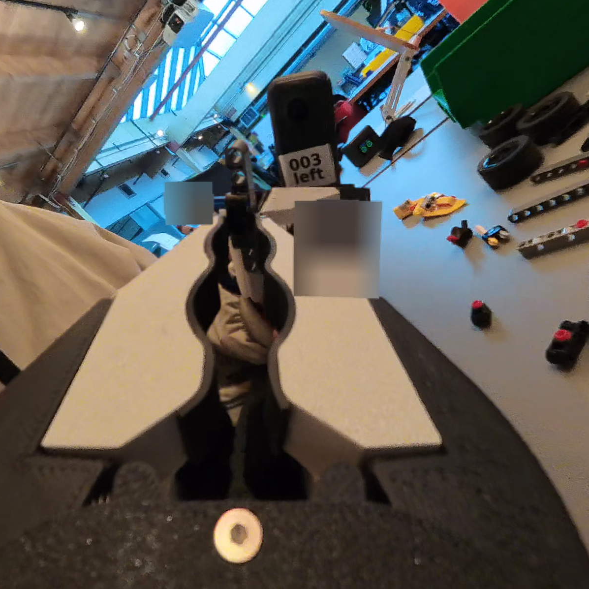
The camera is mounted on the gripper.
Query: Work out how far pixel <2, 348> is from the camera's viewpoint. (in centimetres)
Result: 28.9 centimetres
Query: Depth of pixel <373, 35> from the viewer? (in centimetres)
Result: 84.1 centimetres
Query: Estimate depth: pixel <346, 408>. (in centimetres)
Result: 7.3 centimetres
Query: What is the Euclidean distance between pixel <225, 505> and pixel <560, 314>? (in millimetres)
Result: 213 millimetres
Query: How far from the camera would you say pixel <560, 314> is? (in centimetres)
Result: 21.5 centimetres
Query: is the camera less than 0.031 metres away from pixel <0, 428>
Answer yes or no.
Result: no
